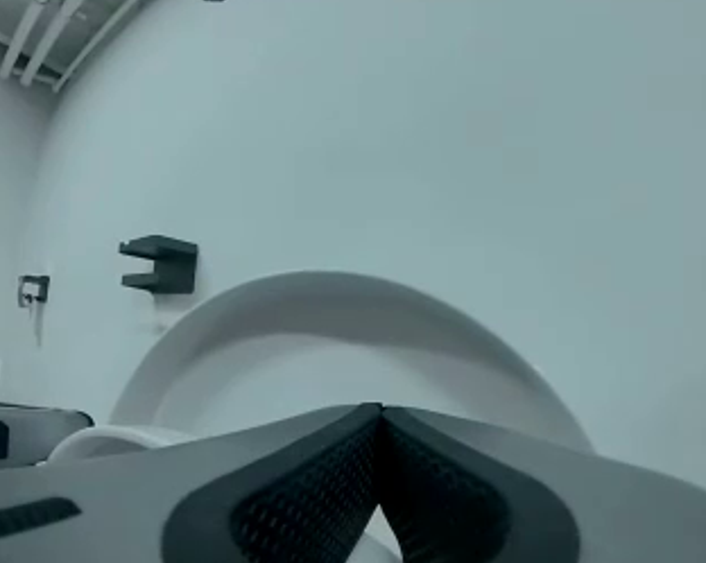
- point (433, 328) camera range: 17.4 centimetres
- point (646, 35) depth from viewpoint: 29.0 centimetres
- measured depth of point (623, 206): 30.4 centimetres
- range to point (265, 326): 23.2 centimetres
